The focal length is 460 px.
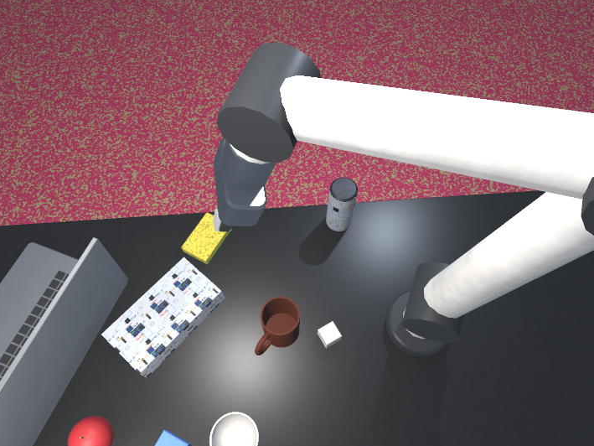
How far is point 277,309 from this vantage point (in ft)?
2.81

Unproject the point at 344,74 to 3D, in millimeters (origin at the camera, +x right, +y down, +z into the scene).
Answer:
(206, -639, 1969)

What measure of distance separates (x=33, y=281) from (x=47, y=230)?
117 mm

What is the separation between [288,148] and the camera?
51.3 centimetres

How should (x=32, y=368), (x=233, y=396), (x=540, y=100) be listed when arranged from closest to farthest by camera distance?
(x=32, y=368) → (x=233, y=396) → (x=540, y=100)

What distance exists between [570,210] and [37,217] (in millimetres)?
1715

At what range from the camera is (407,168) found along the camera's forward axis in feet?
5.74

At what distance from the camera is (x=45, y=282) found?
0.90 metres

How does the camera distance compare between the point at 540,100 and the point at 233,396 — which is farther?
the point at 540,100

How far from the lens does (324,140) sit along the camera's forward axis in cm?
48.3

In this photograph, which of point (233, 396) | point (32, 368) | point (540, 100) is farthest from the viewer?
point (540, 100)

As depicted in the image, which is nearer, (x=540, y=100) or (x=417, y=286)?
(x=417, y=286)

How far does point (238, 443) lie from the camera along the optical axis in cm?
77.6

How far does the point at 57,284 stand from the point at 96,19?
5.484 feet

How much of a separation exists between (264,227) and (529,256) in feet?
1.92

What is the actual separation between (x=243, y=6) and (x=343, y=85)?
192.8 cm

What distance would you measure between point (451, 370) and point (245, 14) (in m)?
1.87

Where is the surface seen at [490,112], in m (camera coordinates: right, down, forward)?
(0.167, -0.095, 0.393)

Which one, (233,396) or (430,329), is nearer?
(430,329)

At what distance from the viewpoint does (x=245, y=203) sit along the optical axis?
0.62m

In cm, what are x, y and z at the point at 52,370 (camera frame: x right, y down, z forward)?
(-39.4, 23.8, 74.3)

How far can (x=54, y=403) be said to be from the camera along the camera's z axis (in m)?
0.80

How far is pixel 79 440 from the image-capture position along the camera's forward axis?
0.73 meters
